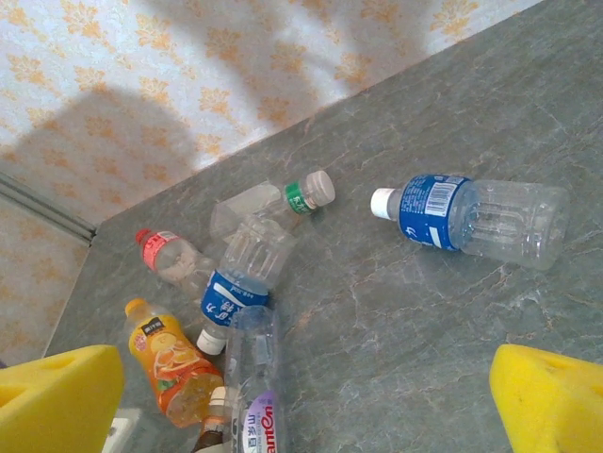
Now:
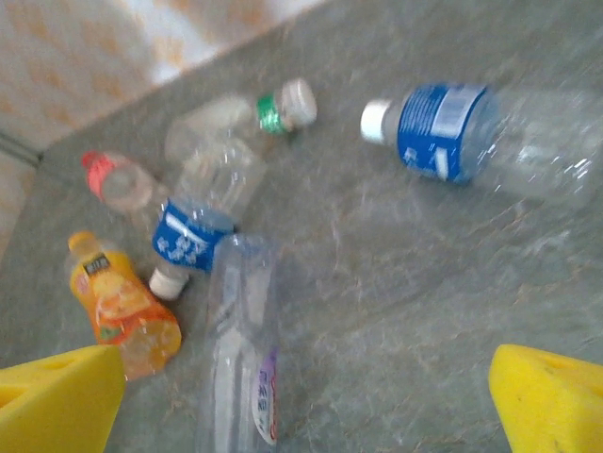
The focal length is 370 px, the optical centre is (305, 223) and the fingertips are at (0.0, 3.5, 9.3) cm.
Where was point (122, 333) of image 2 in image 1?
[177, 385]
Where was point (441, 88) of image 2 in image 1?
[430, 179]
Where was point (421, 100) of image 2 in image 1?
[416, 188]
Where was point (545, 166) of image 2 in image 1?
[512, 238]
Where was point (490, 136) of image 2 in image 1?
[469, 215]
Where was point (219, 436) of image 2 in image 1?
out of view
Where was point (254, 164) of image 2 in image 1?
[285, 239]
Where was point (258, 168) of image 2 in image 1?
[288, 242]
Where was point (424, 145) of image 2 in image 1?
[420, 224]
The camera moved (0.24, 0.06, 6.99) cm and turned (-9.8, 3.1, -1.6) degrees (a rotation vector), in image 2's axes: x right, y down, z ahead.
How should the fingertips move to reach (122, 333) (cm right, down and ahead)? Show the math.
In image 1: (177, 385)
Lens distortion: small
Corrected for the turn = (177, 385) rotated by (9.8, -3.1, 1.6) degrees = (159, 313)
Disparity in x = 159 − 122 = 37 px
Pixels from centre = 159 − 305 = -146 px
Depth = (focal length × move right − pixels from centre × move ahead) ÷ disparity = (370 × 0.24 − (-146) × 6.99) ÷ 37 = (88.8 − (-1020.54)) ÷ 37 = 1109.34 ÷ 37 = 30.0 cm
Right of the camera ≈ -15.0 cm
Down from the camera ≈ 9.0 cm
From the fingertips = (right, down, depth) − fingertips = (-15.0, 9.0, 30.0) − (0.0, 3.5, 9.3) = (-15.0, 5.5, 20.7) cm
Between the fingers? no
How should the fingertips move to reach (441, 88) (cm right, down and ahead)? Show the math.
In image 1: (430, 179)
Lens distortion: small
Corrected for the turn = (430, 179) rotated by (9.8, -3.1, 1.6) degrees = (414, 118)
Disparity in y = 118 − 88 = 30 px
Pixels from centre = 118 − 223 = -105 px
Depth = (focal length × move down − pixels from centre × move ahead) ÷ disparity = (370 × 0.06 − (-105) × 6.99) ÷ 30 = (22.2 − (-733.95)) ÷ 30 = 756.15 ÷ 30 = 25.2 cm
Right of the camera ≈ 9.4 cm
Down from the camera ≈ -9.3 cm
From the fingertips = (right, down, depth) − fingertips = (9.4, -9.3, 25.2) − (0.0, 3.5, 9.3) = (9.4, -12.8, 15.9) cm
Between the fingers? no
